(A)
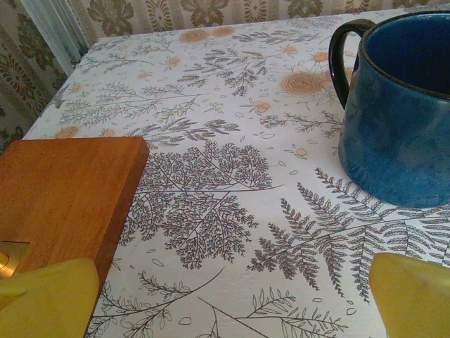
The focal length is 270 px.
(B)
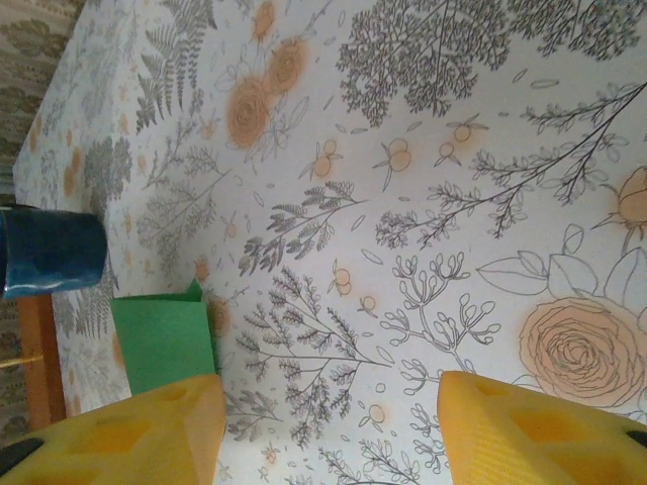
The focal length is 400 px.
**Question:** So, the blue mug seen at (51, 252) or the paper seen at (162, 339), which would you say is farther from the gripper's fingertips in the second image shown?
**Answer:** the blue mug

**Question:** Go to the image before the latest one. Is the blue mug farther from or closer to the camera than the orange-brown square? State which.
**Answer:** closer

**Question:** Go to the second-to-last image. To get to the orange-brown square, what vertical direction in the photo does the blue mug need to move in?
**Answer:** down

